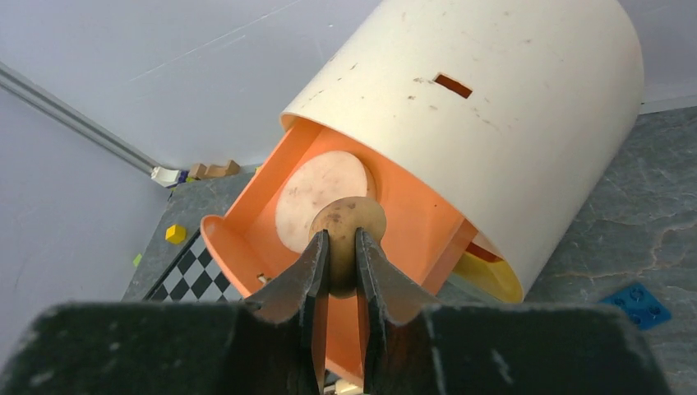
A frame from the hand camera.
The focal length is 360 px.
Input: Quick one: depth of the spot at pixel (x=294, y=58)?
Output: Roughly 457 millimeters from the viewpoint.
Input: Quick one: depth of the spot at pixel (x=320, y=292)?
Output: Roughly 93 millimeters from the viewpoint.
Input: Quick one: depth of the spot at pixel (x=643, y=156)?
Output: Roughly 354 millimeters from the viewpoint.
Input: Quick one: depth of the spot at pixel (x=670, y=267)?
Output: Roughly 300 millimeters from the viewpoint.
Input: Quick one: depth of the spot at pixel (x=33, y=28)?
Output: Roughly 520 millimeters from the viewpoint.
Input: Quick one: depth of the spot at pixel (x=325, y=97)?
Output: Roughly 231 millimeters from the viewpoint.
